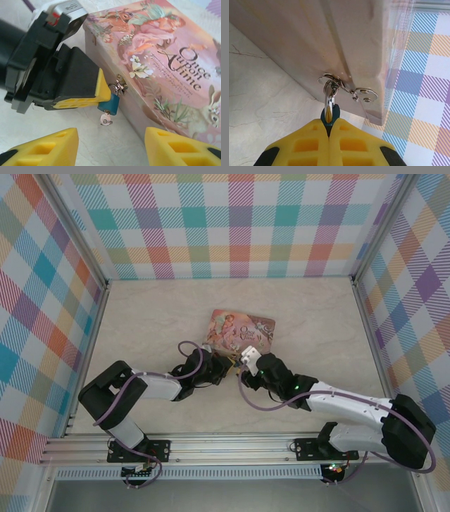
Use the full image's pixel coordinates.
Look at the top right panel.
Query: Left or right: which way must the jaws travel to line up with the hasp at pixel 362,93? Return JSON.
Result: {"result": "right"}
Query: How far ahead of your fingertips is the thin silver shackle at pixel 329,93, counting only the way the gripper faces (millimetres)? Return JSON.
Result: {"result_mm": 11}
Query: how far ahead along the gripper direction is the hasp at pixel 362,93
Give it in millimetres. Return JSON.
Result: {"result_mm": 18}
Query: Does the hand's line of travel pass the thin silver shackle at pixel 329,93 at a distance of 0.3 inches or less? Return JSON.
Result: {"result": false}
